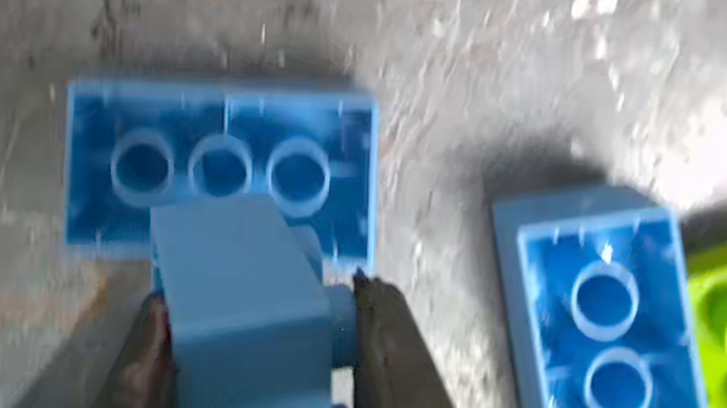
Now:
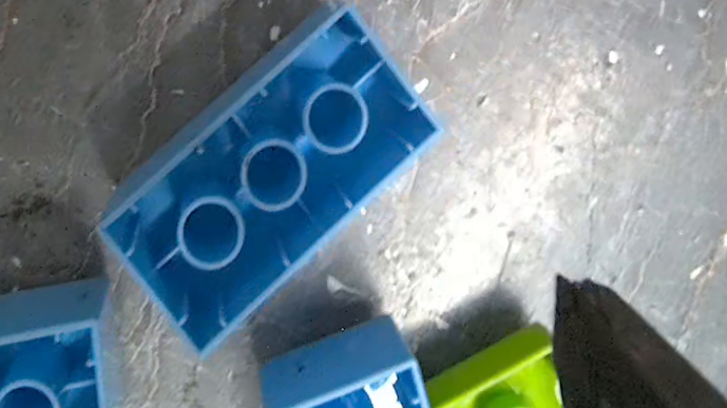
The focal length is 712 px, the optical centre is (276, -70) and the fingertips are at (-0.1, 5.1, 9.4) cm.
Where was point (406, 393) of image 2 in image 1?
[661, 245]
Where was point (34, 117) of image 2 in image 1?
out of view
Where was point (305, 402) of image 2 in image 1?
[561, 223]
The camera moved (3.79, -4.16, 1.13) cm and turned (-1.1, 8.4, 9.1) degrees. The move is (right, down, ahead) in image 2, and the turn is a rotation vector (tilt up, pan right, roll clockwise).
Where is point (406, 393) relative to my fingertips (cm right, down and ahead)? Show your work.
In image 1: (661, 245)
Lens distortion: small
Without the rotation = (661, 245) rotated by (1.1, -8.4, -9.1) degrees = (573, 156)
Disparity in y = 156 - 393 = -237 px
Pixels from centre = 156 - (-70) = 226 px
Depth = (focal length * move down - pixels from centre * move ahead) / disparity = (712 * (-4.16) - 226 * 1.13) / (-237) = (-2961.92 - 255.38) / (-237) = -3217.3 / (-237) = 13.6 cm
Right of the camera ~ 2.5 cm
Down from the camera ~ 8.3 cm
From the fingertips = (right, down, depth) - fingertips = (2.5, 8.3, 13.6) - (-0.1, 5.1, 9.4) = (2.6, 3.2, 4.2) cm
Between the fingers? no
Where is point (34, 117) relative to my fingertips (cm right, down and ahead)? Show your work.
In image 1: out of view, so can't triangulate
Estimated depth ~ 15.8 cm
Right of the camera ~ -5.4 cm
Down from the camera ~ 3.9 cm
From the fingertips = (right, down, depth) - fingertips = (-5.4, 3.9, 15.8) - (-0.1, 5.1, 9.4) = (-5.3, -1.2, 6.4) cm
Between the fingers? no
